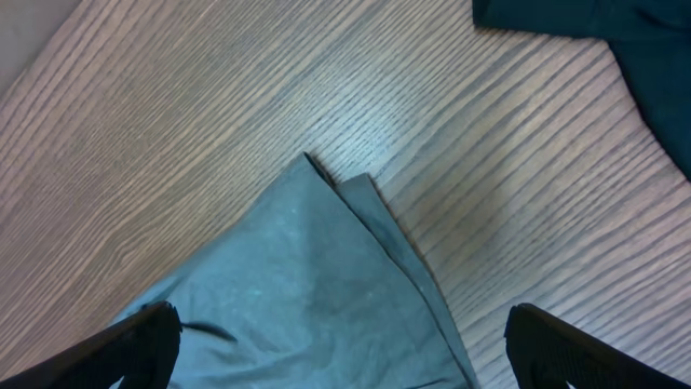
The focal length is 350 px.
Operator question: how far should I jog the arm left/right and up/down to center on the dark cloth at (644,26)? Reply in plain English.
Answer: 17.9 cm right and 7.5 cm up should do it.
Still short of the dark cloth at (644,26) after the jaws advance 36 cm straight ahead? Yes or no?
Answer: no
